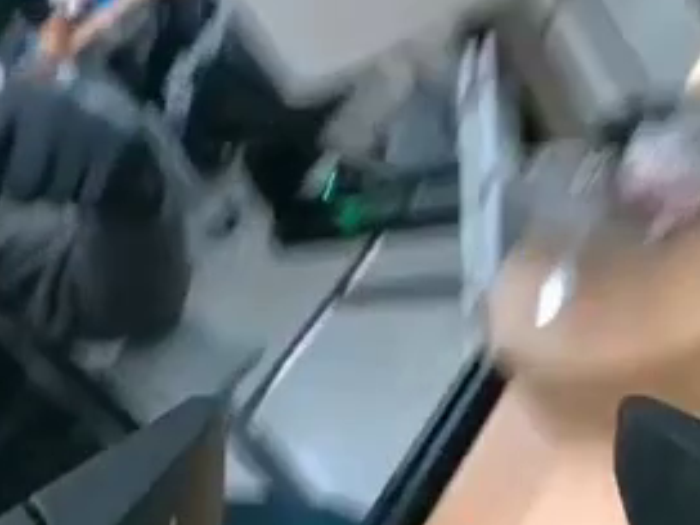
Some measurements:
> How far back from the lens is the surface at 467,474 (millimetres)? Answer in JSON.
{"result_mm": 356}
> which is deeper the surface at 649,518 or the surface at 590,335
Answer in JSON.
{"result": "surface at 590,335"}
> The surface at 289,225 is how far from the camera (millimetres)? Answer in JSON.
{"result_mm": 643}
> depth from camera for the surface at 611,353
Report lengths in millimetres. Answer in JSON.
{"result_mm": 308}
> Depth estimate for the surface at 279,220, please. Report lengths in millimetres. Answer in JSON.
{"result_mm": 646}
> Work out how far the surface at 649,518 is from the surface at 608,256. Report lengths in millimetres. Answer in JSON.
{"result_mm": 268}
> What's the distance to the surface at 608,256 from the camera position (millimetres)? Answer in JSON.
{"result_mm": 350}
